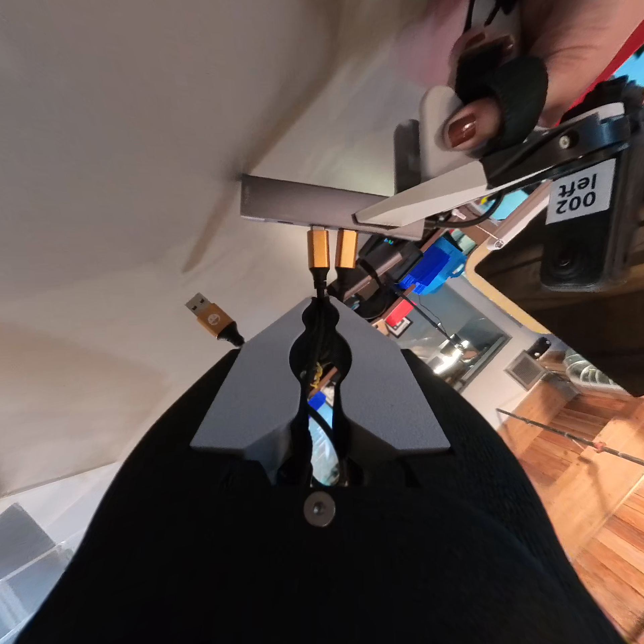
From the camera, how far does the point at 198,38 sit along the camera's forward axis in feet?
0.28

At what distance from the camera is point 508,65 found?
4.85 inches

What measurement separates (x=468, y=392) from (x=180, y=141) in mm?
4347

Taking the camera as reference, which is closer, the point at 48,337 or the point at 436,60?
the point at 48,337

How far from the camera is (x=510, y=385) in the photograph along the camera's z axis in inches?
146.83

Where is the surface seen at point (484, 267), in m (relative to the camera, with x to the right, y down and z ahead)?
(0.289, -0.097, 0.482)

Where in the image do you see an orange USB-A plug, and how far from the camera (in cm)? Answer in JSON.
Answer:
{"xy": [209, 317], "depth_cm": 14.5}

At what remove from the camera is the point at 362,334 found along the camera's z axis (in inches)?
4.10

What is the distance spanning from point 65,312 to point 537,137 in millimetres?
234

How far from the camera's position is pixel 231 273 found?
0.20 meters

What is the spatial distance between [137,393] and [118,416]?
29mm

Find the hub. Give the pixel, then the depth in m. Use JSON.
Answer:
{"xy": [300, 202], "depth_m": 0.143}

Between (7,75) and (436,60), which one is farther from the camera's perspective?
(436,60)

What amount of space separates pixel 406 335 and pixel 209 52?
410.6cm

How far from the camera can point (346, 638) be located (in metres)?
0.04

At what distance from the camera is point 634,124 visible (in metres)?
0.14

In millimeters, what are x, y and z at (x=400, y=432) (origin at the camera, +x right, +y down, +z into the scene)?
(20, 28, 68)

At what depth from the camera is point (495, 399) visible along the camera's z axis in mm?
3723

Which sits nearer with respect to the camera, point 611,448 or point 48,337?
point 48,337
